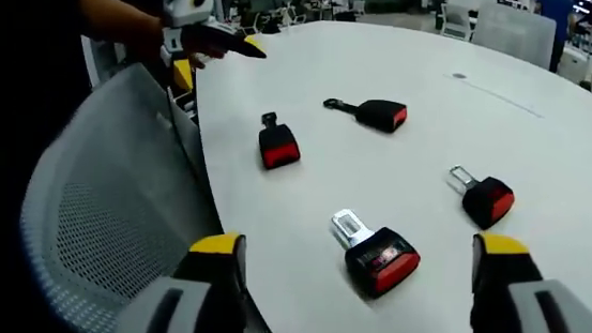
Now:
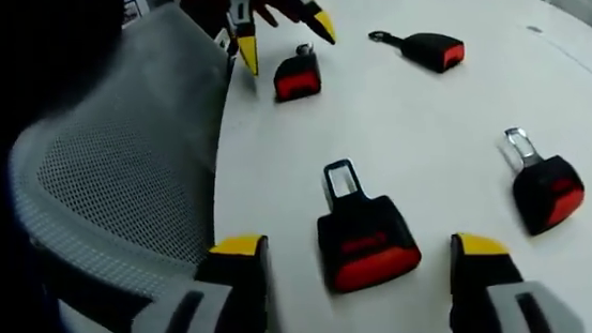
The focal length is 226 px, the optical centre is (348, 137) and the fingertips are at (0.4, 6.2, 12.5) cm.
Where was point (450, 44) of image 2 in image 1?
[396, 109]
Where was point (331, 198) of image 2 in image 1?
[344, 238]
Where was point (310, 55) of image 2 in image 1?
[281, 125]
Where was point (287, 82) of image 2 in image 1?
[272, 154]
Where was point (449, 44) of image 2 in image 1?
[396, 109]
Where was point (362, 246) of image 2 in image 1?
[381, 259]
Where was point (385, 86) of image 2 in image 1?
[350, 149]
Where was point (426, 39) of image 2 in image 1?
[376, 105]
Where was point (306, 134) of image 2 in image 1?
[301, 196]
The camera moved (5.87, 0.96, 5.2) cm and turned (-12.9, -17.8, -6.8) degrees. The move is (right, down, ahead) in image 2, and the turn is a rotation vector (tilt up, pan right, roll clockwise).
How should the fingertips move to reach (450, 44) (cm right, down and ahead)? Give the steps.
In image 1: (396, 109)
Lens distortion: too large to triangulate
Estimated depth ≈ 22.7 cm
Right of the camera ≈ 11.7 cm
Down from the camera ≈ -10.7 cm
From the fingertips = (right, down, depth) − fingertips = (11.7, -10.7, 22.7) − (0.4, 6.2, 12.5) = (11.3, -16.9, 10.2) cm
Would the fingertips close on that exact spot? no
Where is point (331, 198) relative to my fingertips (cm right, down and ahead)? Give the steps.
In image 1: (344, 238)
Lens distortion: small
Corrected for the turn = (344, 238) rotated by (12.9, 17.8, 6.8) degrees = (405, 187)
Disparity in x = 405 − 331 = 74 px
Pixels from centre = 405 − 348 = 57 px
Depth = (focal length × move right − pixels from centre × move ahead) ÷ disparity = (226 × 5.87 − 57 × 5.2) ÷ 74 = (1326.62 − 296.4) ÷ 74 = 1030.22 ÷ 74 = 13.9 cm
Right of the camera ≈ -1.1 cm
Down from the camera ≈ 3.9 cm
From the fingertips = (right, down, depth) − fingertips = (-1.1, 3.9, 13.9) − (0.4, 6.2, 12.5) = (-1.5, -2.3, 1.4) cm
Would the fingertips close on that exact spot? no
